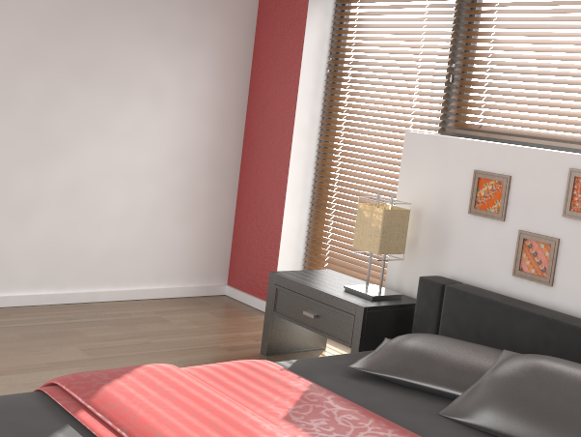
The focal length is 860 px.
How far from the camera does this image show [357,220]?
402 centimetres

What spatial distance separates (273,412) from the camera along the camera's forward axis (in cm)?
261

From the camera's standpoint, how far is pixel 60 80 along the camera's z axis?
4.63 metres

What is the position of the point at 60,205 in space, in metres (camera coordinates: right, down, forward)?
(-1.28, -0.07, 4.76)

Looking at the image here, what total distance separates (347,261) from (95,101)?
1.69 meters

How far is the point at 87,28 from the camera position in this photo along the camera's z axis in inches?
184

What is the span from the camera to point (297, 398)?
108 inches

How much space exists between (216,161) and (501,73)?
1938mm

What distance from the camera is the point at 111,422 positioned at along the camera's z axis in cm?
237

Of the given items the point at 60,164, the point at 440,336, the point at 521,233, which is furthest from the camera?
the point at 60,164

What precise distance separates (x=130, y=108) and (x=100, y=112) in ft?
0.61

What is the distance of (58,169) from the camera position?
4.71 meters

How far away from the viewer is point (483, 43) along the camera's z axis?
4.15m

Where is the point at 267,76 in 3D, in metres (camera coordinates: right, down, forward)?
(-0.14, -0.87, 5.24)

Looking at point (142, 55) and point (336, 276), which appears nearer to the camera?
point (336, 276)

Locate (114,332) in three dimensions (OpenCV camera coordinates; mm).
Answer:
(-907, 583, 4433)

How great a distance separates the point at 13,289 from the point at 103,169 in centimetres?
82

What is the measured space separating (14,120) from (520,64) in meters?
2.60

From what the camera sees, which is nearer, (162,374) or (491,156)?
(162,374)

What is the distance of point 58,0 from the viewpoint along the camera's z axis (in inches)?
179

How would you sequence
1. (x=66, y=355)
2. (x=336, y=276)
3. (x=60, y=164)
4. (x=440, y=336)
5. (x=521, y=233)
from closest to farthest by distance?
(x=440, y=336), (x=521, y=233), (x=66, y=355), (x=336, y=276), (x=60, y=164)

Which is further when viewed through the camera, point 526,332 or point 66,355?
point 66,355

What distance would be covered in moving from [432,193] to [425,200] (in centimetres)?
6
